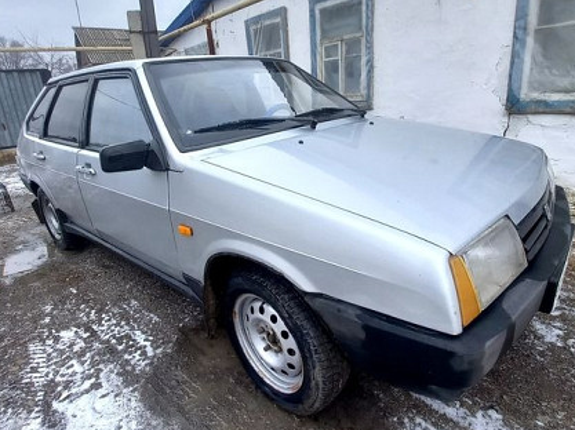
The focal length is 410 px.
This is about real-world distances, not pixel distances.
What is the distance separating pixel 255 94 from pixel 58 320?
2.11 meters

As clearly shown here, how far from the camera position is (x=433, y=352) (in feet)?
4.33

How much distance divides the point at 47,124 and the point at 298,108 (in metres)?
2.32

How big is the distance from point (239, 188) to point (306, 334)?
2.18 ft

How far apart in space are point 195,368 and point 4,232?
3.91m

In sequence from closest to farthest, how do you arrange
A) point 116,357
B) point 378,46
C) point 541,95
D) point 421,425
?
1. point 421,425
2. point 116,357
3. point 541,95
4. point 378,46

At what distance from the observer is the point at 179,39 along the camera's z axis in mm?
11066

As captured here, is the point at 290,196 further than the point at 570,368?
No

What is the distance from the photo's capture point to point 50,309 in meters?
3.10

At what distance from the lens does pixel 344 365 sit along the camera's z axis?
175 cm

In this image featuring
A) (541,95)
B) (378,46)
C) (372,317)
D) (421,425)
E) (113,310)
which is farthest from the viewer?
(378,46)

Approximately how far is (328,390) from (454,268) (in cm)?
83

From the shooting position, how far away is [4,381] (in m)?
2.38

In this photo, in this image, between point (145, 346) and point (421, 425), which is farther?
point (145, 346)

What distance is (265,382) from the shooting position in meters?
2.06

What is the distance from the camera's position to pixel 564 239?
6.28 ft

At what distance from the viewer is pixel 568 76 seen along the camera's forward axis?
4.09m

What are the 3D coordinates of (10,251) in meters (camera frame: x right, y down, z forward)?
(-2.89, 0.38, 4.34)

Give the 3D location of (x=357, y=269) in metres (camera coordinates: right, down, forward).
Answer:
(0.24, 0.19, 1.41)

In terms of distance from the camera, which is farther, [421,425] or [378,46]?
[378,46]

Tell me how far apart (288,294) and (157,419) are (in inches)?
38.1

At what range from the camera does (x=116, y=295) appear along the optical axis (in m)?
3.19

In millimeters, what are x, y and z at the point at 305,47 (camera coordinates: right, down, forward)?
(306, -2811, 6814)
